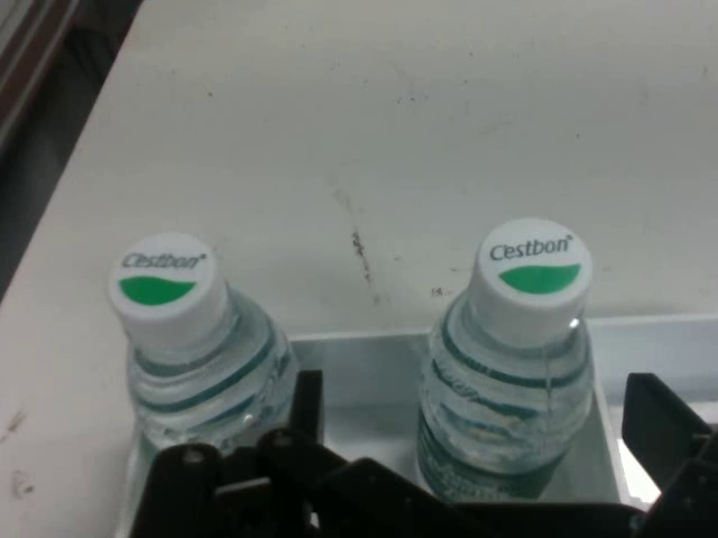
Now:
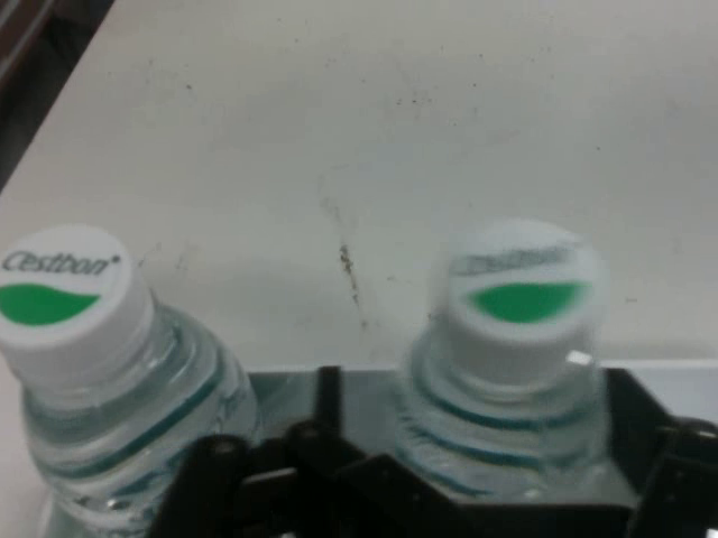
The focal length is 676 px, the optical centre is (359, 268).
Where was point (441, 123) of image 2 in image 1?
[437, 118]
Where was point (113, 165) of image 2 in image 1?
[148, 168]
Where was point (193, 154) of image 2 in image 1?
[218, 155]
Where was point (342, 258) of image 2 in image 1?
[354, 243]
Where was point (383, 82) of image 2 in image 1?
[383, 82]
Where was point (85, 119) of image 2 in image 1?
[119, 127]
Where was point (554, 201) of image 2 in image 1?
[539, 184]
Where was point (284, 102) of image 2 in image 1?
[295, 104]
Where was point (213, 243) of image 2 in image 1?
[241, 234]
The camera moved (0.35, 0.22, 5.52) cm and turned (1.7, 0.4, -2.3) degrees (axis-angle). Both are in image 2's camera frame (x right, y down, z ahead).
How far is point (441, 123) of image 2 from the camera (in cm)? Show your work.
Match in image 1: (437, 118)
Lens distortion: small
Without the rotation = (437, 118) rotated by (-1.7, -0.4, 2.3) degrees = (437, 142)
Disparity in y = 142 − 123 = 19 px
Pixels from centre = 142 − 268 = -126 px
Depth = (focal length × move down − pixels from centre × move ahead) / disparity = (676 × 0.22 − (-126) × 5.52) / 19 = (148.72 − (-695.52)) / 19 = 844.24 / 19 = 44.4 cm
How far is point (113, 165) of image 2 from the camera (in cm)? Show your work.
Match in image 1: (148, 168)
Lens distortion: small
Without the rotation = (148, 168) rotated by (-1.7, -0.4, 2.3) degrees = (147, 180)
Disparity in x = 147 − 113 = 34 px
Pixels from centre = 147 − 359 = -212 px
Depth = (focal length × move right − pixels from centre × move ahead) / disparity = (676 × 0.35 − (-212) × 5.52) / 34 = (236.6 − (-1170.24)) / 34 = 1406.84 / 34 = 41.4 cm
